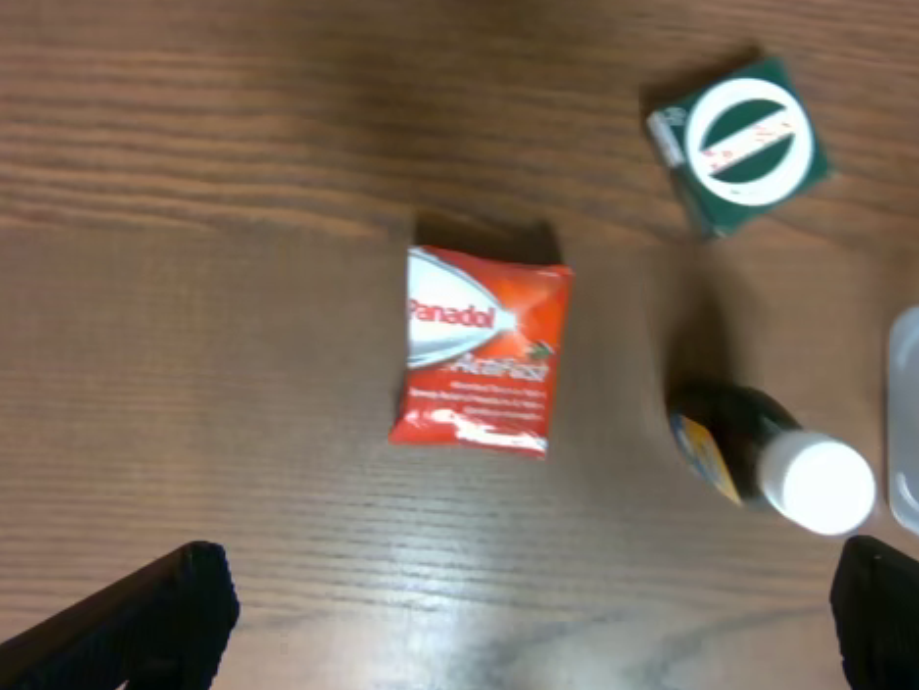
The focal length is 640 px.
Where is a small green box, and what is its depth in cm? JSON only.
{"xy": [733, 134], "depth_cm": 28.9}
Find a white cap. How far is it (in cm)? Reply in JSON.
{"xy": [816, 477], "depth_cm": 20.8}
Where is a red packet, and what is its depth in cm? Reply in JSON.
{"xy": [484, 304], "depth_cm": 27.2}
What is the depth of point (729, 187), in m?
0.290
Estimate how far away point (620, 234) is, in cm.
31.3
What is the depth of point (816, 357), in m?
0.323
